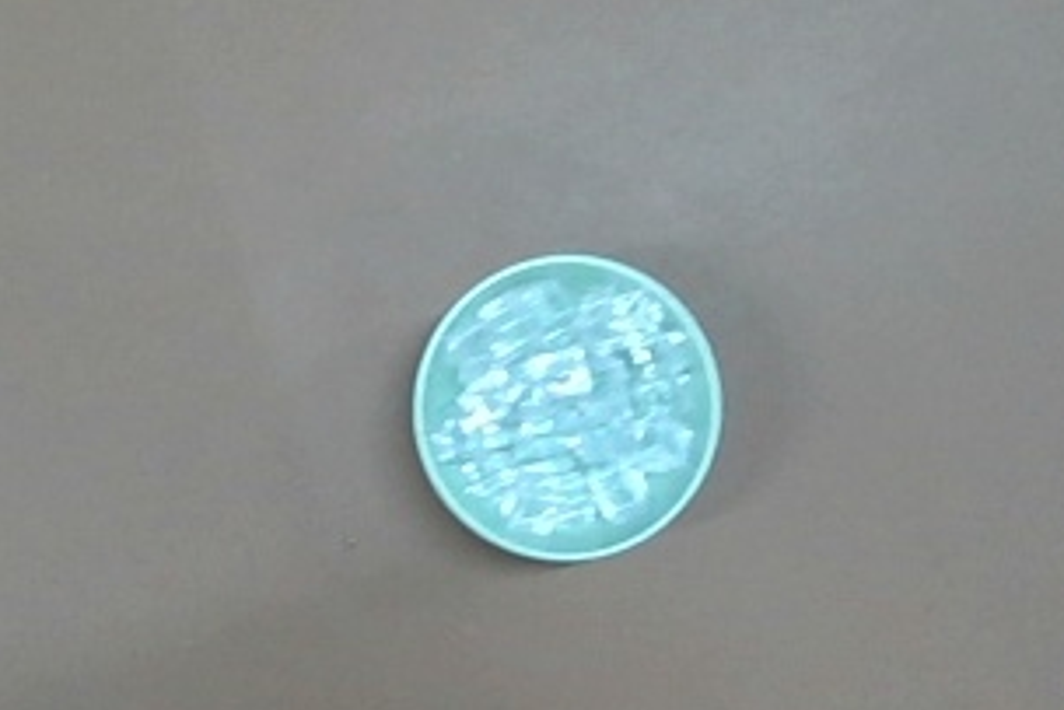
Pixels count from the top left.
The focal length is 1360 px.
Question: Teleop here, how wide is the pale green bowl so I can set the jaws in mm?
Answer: 137 millimetres

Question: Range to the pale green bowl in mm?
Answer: 608 millimetres

